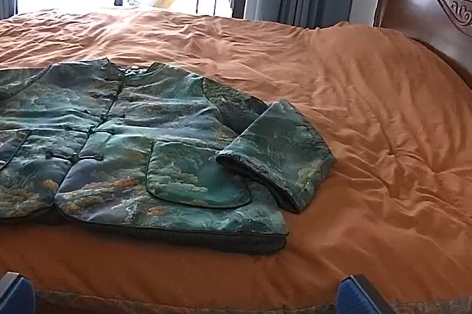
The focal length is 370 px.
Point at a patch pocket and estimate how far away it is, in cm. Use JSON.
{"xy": [185, 174], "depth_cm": 56.5}
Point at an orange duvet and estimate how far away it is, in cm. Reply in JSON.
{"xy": [458, 196], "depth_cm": 69.7}
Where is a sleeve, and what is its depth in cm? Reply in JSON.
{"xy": [281, 150], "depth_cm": 67.1}
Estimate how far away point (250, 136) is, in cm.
67.1
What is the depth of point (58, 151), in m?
0.581
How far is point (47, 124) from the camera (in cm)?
66.9
